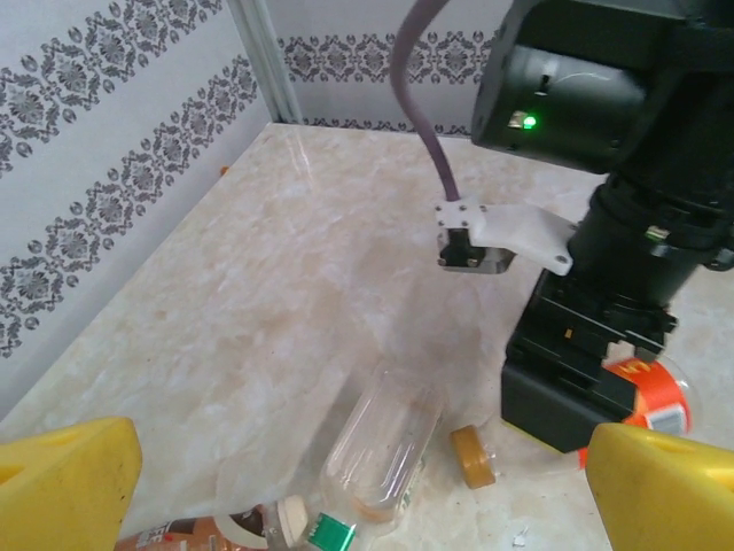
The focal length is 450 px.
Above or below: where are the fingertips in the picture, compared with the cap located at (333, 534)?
above
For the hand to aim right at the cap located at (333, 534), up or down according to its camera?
down
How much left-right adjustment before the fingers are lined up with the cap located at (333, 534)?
left by 1.8cm
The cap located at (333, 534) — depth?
roughly 28.2cm
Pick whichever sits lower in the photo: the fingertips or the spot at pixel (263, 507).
the spot at pixel (263, 507)
